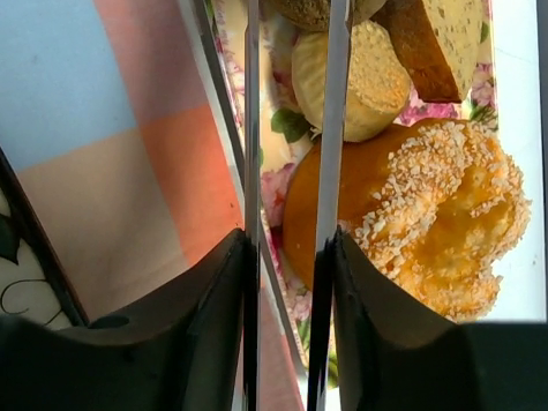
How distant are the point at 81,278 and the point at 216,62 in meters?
0.113

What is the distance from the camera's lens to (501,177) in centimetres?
22.2

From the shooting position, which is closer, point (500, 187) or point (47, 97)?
point (47, 97)

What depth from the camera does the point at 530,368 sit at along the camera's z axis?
31mm

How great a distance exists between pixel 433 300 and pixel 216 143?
0.130 m

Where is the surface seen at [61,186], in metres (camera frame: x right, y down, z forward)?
(-0.086, -0.008, 0.189)

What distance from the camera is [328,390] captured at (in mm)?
310

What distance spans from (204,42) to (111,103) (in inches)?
1.97

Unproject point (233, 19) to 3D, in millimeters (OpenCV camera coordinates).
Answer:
(-19, -90, 216)

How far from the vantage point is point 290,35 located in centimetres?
23.3

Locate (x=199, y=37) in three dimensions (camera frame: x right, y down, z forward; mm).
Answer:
(-34, -76, 204)

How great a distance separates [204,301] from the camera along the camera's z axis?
0.089m

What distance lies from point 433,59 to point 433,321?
18.0cm

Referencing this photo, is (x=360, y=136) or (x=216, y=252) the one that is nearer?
(x=216, y=252)

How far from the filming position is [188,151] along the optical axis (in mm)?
214

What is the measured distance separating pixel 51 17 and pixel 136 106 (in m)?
0.045

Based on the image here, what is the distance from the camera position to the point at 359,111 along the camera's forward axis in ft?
0.697

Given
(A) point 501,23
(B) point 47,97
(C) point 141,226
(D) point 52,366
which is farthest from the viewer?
(A) point 501,23

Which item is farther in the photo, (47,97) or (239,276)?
(47,97)

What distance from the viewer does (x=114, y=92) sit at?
19.3cm

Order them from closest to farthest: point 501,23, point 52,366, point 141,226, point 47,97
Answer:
point 52,366
point 47,97
point 141,226
point 501,23

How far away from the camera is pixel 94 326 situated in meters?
0.075
